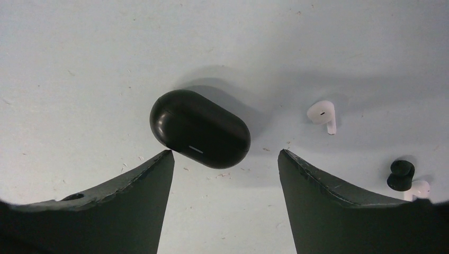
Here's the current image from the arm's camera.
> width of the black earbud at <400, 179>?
About 1.7 centimeters.
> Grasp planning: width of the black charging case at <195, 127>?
Maybe 3.7 centimeters.
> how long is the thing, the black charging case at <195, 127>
It's 6.5 centimeters long.
